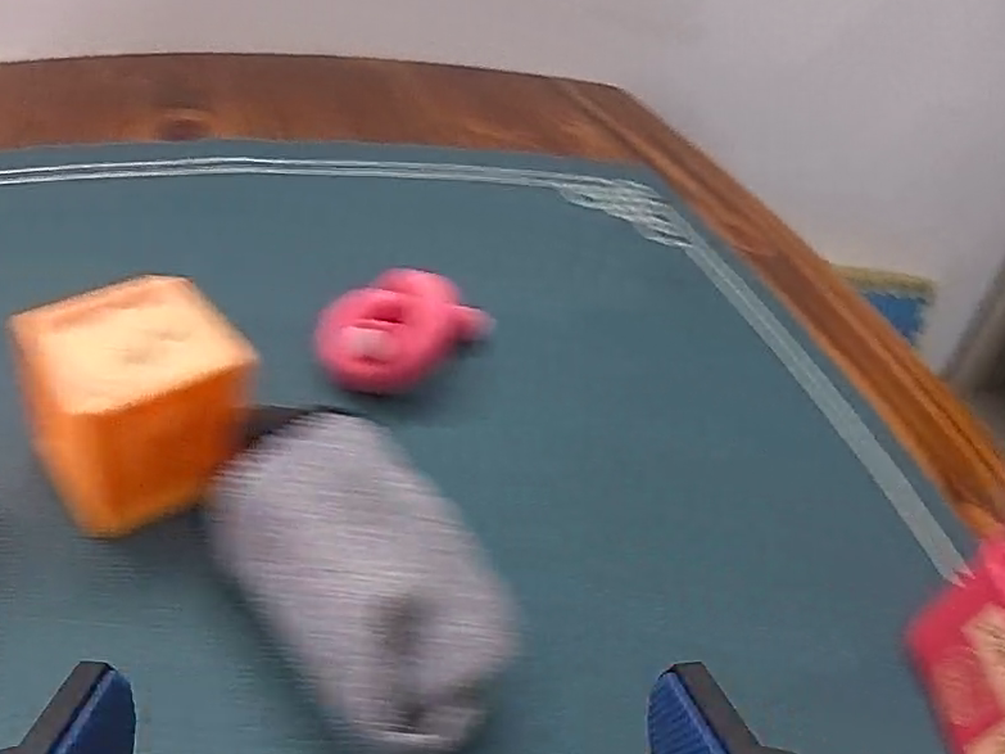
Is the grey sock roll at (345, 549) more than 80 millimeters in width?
no
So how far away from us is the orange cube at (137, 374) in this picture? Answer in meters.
0.225 meters
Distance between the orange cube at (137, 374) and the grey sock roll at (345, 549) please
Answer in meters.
0.083 meters
